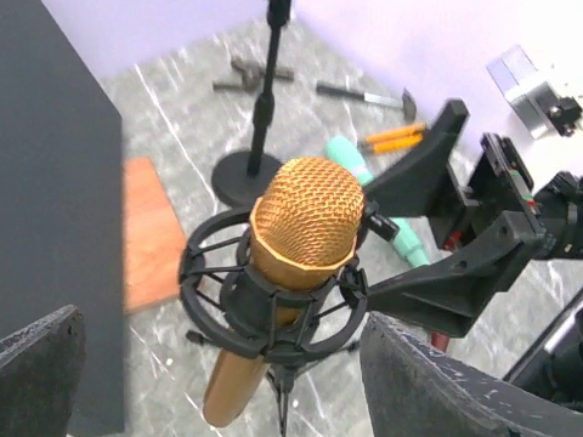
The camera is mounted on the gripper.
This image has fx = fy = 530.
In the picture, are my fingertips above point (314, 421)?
Yes.
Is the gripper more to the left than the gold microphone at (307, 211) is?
yes
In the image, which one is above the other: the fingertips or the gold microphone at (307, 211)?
The gold microphone at (307, 211).
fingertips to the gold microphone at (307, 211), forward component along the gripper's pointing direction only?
7.0 cm forward.
